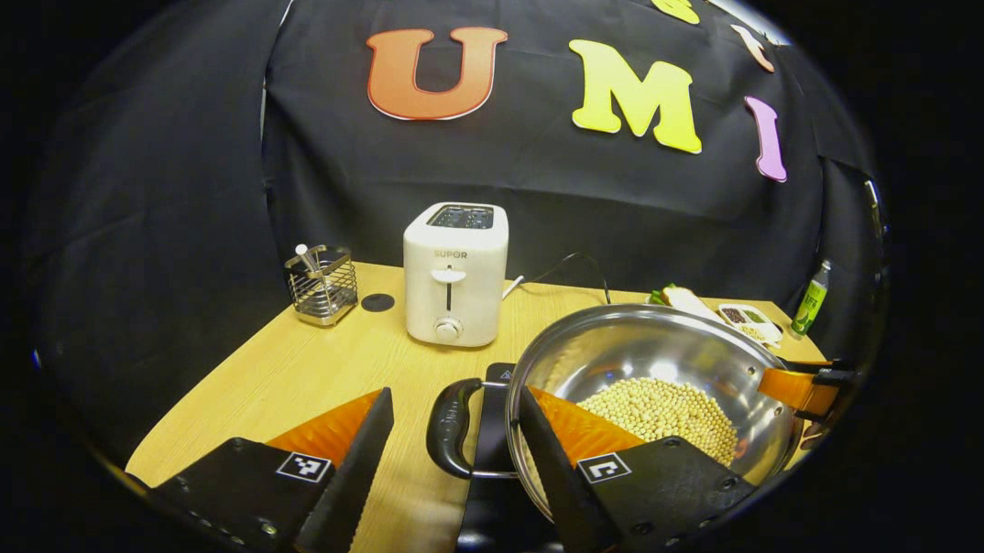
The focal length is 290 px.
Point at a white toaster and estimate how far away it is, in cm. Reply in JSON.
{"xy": [455, 236], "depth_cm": 29.7}
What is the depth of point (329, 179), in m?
0.552
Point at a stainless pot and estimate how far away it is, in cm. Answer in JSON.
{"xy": [618, 341], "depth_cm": 22.2}
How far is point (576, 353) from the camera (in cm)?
21.3
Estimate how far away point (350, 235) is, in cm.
60.5
